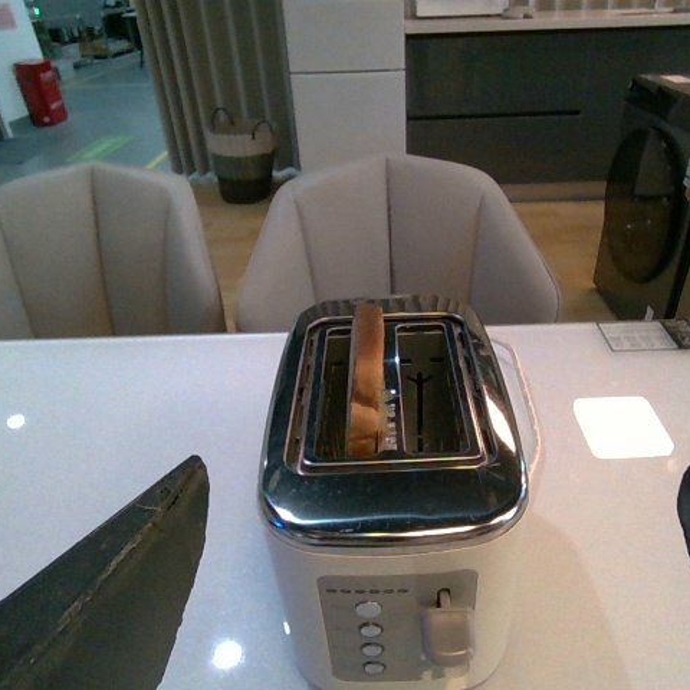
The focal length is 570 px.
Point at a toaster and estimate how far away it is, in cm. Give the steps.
Pixel: (388, 505)
Opposite edges: (259, 493), (526, 493)
Size in the image = 526 - 259 = 267 px
Physical size ≈ 14.1 cm
Depth = focal length × physical size / size in the image = 570 × 14.1 / 267 = 30.1 cm
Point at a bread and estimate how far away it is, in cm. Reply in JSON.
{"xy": [365, 378], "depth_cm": 34.2}
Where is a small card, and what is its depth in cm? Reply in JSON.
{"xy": [651, 335], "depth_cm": 77.9}
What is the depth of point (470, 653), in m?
0.287
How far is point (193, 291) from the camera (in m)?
0.894
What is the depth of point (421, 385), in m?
0.472
